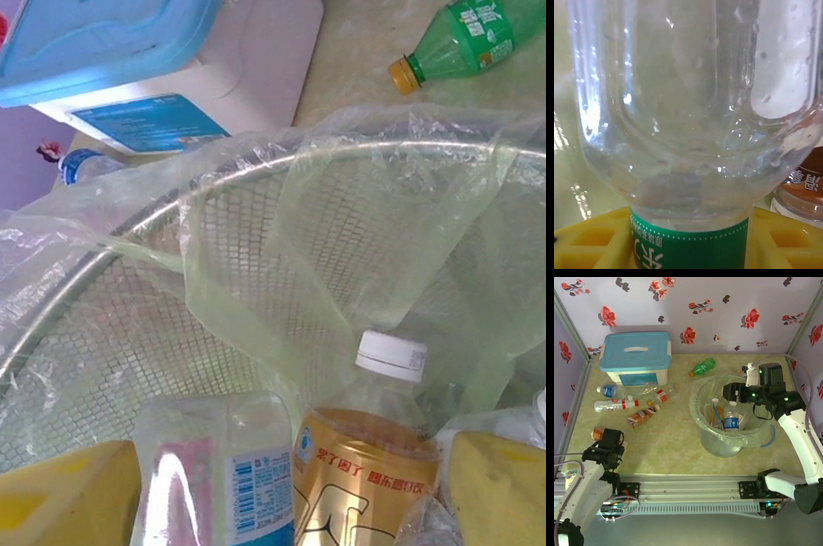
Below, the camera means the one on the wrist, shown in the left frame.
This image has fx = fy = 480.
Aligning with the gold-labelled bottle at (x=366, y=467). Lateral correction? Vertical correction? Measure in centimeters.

3.0 cm right; 7.6 cm down

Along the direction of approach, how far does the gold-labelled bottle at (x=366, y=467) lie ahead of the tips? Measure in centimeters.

6.9 cm

